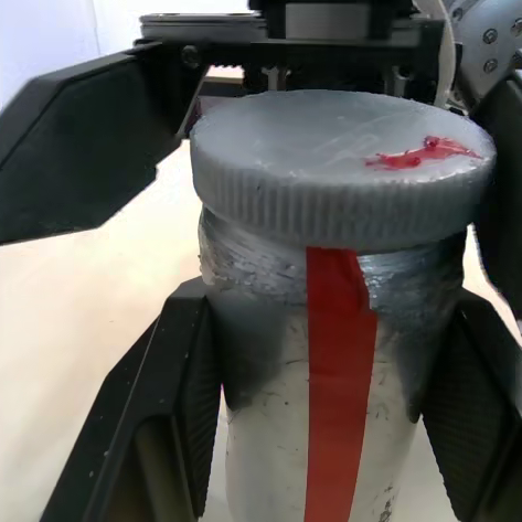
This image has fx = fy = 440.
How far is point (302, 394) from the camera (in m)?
0.069
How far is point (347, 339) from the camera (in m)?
0.063
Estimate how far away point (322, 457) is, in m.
0.076
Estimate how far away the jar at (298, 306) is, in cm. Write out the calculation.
True span: about 3.9 cm
Opposite edges: (211, 306), (454, 306)
Span in the image = 454 - 211 = 243 px
Distance from the camera = focal length * true span / span in the image = 440 * 3.9 / 243 = 7.1 cm
